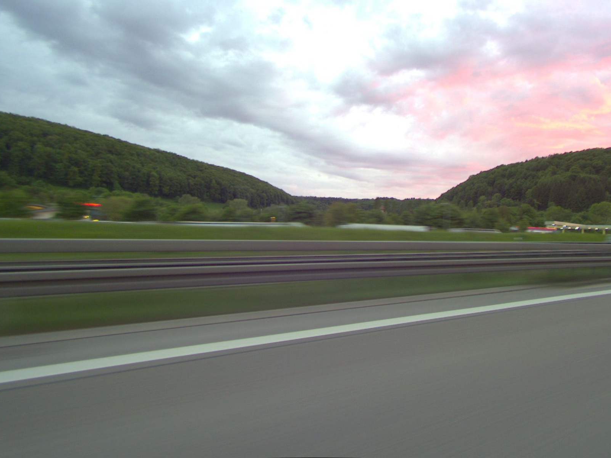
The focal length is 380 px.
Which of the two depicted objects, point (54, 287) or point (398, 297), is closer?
point (54, 287)

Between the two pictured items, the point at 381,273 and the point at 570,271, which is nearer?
the point at 381,273

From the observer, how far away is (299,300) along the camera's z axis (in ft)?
23.2

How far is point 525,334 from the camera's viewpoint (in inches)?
223

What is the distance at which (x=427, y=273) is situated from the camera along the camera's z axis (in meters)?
8.49

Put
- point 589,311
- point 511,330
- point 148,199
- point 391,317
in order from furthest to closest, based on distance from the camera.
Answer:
point 148,199 → point 589,311 → point 391,317 → point 511,330

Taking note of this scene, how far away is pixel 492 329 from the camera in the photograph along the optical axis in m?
5.93

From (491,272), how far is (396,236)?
93.0 feet

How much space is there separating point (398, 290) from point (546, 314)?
2.88m

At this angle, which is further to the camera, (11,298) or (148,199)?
(148,199)

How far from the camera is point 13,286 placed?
16.4ft

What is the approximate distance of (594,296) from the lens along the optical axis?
934cm

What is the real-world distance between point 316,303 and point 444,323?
90.3 inches

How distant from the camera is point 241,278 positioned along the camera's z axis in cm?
649

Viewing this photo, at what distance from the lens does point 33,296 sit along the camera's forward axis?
508cm

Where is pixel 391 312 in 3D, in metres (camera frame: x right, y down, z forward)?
(1.62, 1.52, 7.01)

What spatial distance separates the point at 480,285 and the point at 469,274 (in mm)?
723

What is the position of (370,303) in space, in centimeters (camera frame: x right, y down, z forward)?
(129, 142, 738)

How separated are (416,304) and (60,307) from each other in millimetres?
6324

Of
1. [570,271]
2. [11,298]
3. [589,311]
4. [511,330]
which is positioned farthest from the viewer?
[570,271]

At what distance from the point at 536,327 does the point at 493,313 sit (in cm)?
104

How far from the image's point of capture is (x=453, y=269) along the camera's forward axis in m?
9.04

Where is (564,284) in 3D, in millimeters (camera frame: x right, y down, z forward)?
(8112, 1687, 11504)
